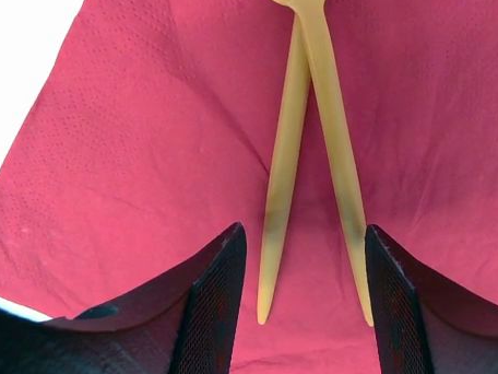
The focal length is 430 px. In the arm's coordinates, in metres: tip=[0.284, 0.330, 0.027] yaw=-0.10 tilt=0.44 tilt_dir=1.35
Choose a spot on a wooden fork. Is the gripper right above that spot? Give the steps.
Wooden fork: pixel (335, 161)
Spot straight below the gripper: (301, 218)
Error right in the image ≈ 0.011 m
Error up in the image ≈ 0.027 m
Image right, in the arm's axes = (cos(yaw), sin(yaw)) = (cos(-0.10), sin(-0.10)) = (0.995, -0.100)
Image up, in the arm's axes = (-sin(yaw), cos(yaw)) = (0.100, 0.995)
Move = error right × image right + error up × image up = 0.011 × (0.995, -0.100) + 0.027 × (0.100, 0.995) = (0.014, 0.026) m
New position = tip + move = (0.284, 0.330) + (0.014, 0.026) = (0.298, 0.356) m
Distance to move = √(0.014² + 0.026²) = 0.030 m
Lined up (within 0.02 m)? 0.030 ≥ 0.02, so no
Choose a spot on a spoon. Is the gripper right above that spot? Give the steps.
Spoon: pixel (280, 180)
Spot straight below the gripper: (301, 218)
Error right in the image ≈ -0.007 m
Error up in the image ≈ 0.017 m
Image right, in the arm's axes = (cos(yaw), sin(yaw)) = (cos(-0.10), sin(-0.10)) = (0.995, -0.100)
Image up, in the arm's axes = (-sin(yaw), cos(yaw)) = (0.100, 0.995)
Move = error right × image right + error up × image up = -0.007 × (0.995, -0.100) + 0.017 × (0.100, 0.995) = (-0.005, 0.018) m
New position = tip + move = (0.284, 0.330) + (-0.005, 0.018) = (0.279, 0.348) m
Distance to move = √((-0.005)² + 0.018²) = 0.019 m
Lined up (within 0.02 m)? 0.019 < 0.02, so yes
